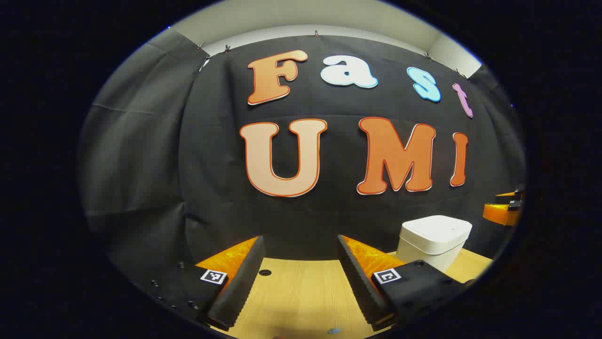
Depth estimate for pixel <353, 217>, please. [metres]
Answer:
0.535 metres.
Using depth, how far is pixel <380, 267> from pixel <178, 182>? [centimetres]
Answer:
67.7 centimetres.
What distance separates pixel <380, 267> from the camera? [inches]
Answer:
2.9 inches.
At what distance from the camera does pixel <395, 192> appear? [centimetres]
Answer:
48.4 centimetres.
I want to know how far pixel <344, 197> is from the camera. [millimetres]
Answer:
530 millimetres.
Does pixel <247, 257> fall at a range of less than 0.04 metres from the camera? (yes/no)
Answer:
No.
